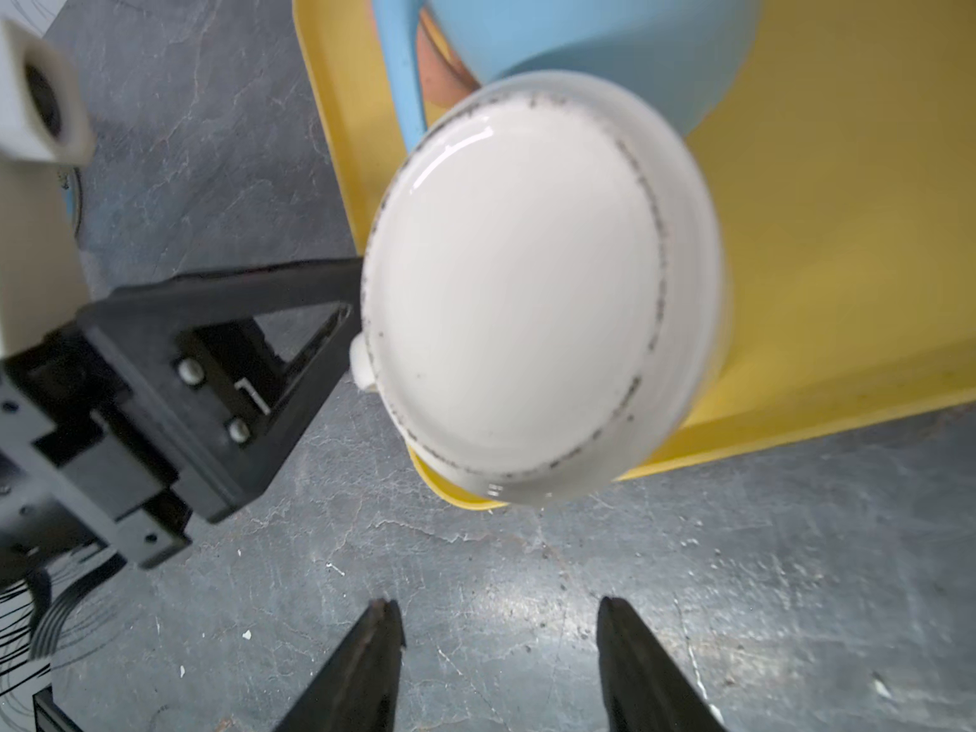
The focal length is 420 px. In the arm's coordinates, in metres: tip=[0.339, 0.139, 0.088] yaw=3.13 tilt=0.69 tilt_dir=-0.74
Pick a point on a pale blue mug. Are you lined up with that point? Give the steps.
Pale blue mug: at (547, 35)
Going straight down, the gripper lands at: (601, 513)
Error right in the image ≈ 0.011 m, ignoring height (the point only appears left of the landing spot because of the viewpoint)
Error up in the image ≈ 0.118 m
Image right, in the arm's axes = (cos(yaw), sin(yaw)) = (cos(3.13), sin(3.13)) = (-1.000, 0.012)
Image up, in the arm's axes = (-sin(yaw), cos(yaw)) = (-0.012, -1.000)
Move = error right · image right + error up · image up = 0.011 · (-1.000, 0.012) + 0.118 · (-0.012, -1.000) = (-0.012, -0.118) m
New position = tip + move = (0.339, 0.139) + (-0.012, -0.118) = (0.327, 0.021) m
Distance to move = √((-0.012)² + (-0.118)²) = 0.119 m
Lined up (within 0.02 m)? 0.119 ≥ 0.02, so no
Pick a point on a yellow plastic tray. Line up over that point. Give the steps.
Yellow plastic tray: at (906, 154)
Going straight down, the gripper lands at: (601, 513)
Error right in the image ≈ 0.083 m
Error up in the image ≈ 0.104 m
Image right, in the arm's axes = (cos(yaw), sin(yaw)) = (cos(3.13), sin(3.13)) = (-1.000, 0.012)
Image up, in the arm's axes = (-sin(yaw), cos(yaw)) = (-0.012, -1.000)
Move = error right · image right + error up · image up = 0.083 · (-1.000, 0.012) + 0.104 · (-0.012, -1.000) = (-0.084, -0.103) m
New position = tip + move = (0.339, 0.139) + (-0.084, -0.103) = (0.255, 0.036) m
Distance to move = √((-0.084)² + (-0.103)²) = 0.133 m
Already lined up (within 0.02 m)? 0.133 ≥ 0.02, so no
